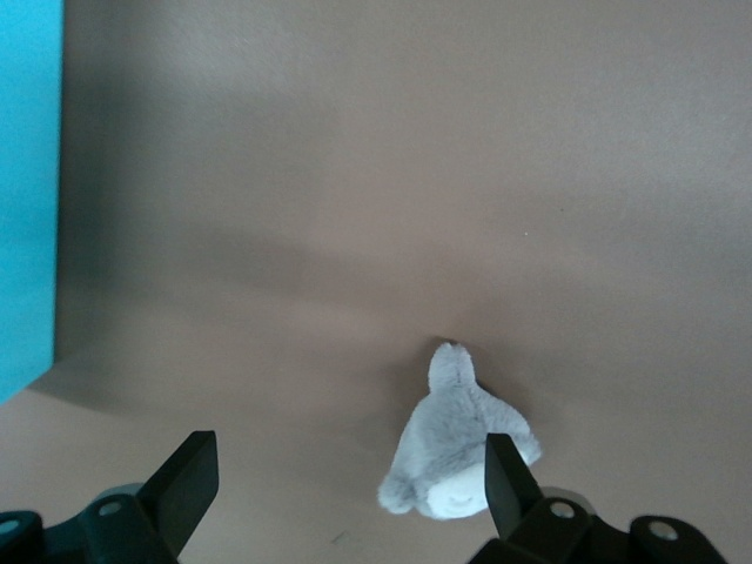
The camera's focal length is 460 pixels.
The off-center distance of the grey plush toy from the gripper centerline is 43 millimetres to the right.
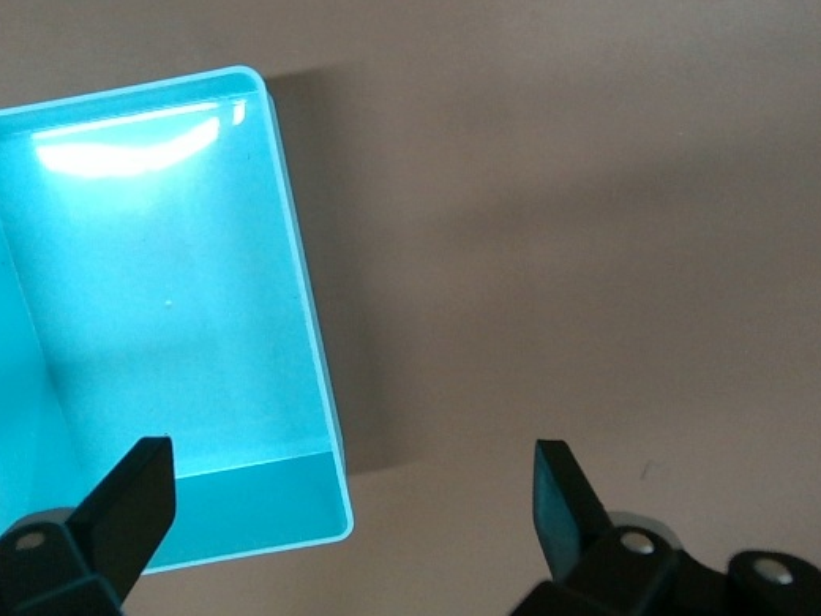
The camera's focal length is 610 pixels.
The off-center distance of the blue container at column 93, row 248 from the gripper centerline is 218 millimetres to the left.
